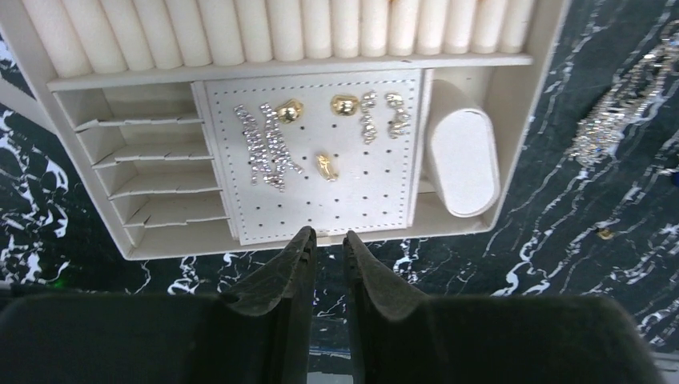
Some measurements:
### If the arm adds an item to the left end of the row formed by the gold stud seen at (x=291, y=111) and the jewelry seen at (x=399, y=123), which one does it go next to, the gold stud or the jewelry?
the gold stud

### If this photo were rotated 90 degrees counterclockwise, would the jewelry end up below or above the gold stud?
above

